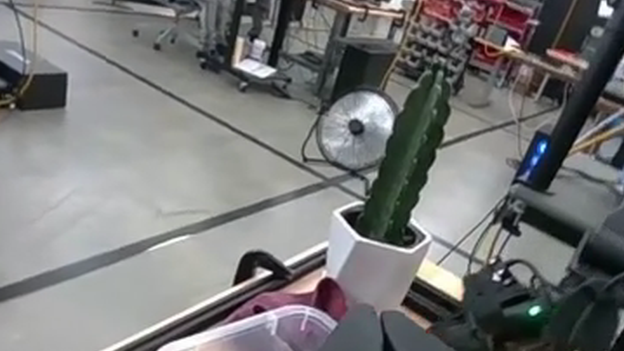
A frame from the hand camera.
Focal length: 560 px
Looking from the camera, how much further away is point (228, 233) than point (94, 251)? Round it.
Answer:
0.4 metres
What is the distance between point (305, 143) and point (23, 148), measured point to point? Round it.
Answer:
1.8 metres
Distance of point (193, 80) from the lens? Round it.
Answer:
4.6 metres
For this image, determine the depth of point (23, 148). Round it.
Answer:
2.9 metres
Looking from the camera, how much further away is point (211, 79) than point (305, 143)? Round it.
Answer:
0.7 metres
